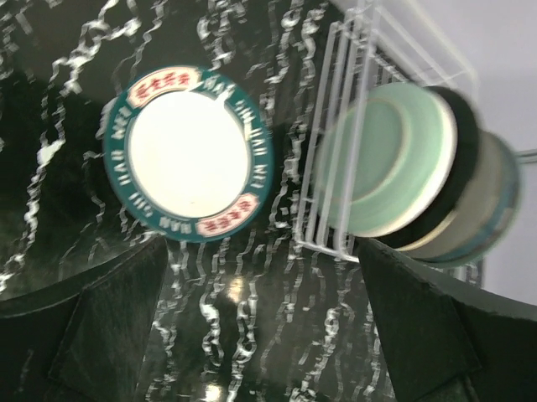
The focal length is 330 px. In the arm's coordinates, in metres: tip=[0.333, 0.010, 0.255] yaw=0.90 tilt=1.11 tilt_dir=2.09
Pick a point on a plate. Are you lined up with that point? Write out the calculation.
Plate: pixel (189, 155)
Going straight down, the gripper lands at: (128, 241)
Gap right in the image ~ 0.059 m
Gap up in the image ~ 0.101 m
Image right, in the arm's axes = (cos(yaw), sin(yaw)) = (cos(0.90), sin(0.90)) = (0.622, 0.783)
Image up, in the arm's axes = (-sin(yaw), cos(yaw)) = (-0.783, 0.622)
Move = gap right * image right + gap up * image up = 0.059 * (0.622, 0.783) + 0.101 * (-0.783, 0.622) = (-0.042, 0.109) m
New position = tip + move = (0.333, 0.010) + (-0.042, 0.109) = (0.291, 0.119) m
Length of the move = sqrt((-0.042)**2 + 0.109**2) = 0.117 m
Lined up (within 0.02 m)? 0.117 >= 0.02, so no
